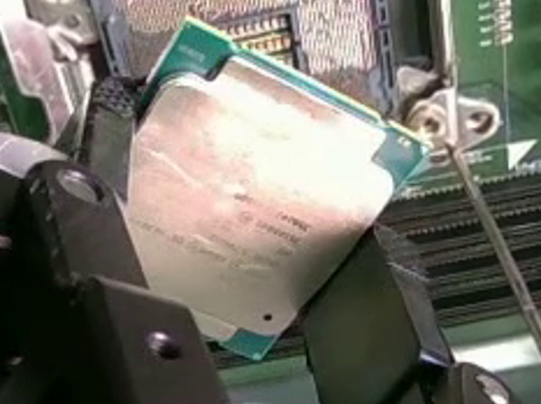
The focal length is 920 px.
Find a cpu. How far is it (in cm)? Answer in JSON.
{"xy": [254, 191], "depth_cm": 15.2}
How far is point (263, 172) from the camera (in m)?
0.150
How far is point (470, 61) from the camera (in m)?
0.197
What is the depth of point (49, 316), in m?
0.103
